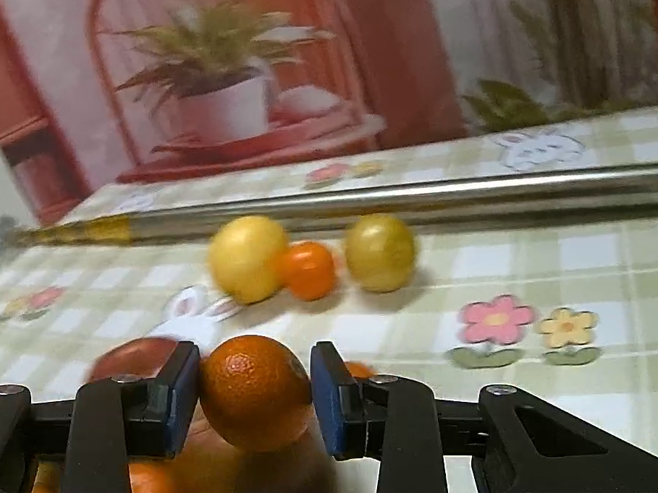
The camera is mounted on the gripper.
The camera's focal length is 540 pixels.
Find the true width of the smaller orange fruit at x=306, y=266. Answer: About 3.8cm.
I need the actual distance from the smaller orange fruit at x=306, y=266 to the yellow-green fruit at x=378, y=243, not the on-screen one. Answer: About 5.2cm.
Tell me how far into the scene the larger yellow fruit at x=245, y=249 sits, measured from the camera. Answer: About 35.3cm.
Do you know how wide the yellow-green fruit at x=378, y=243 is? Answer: About 4.3cm.
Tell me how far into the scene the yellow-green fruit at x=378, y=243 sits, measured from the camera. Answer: About 30.9cm.
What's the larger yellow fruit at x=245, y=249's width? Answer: About 4.7cm.
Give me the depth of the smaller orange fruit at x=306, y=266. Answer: About 33.8cm.
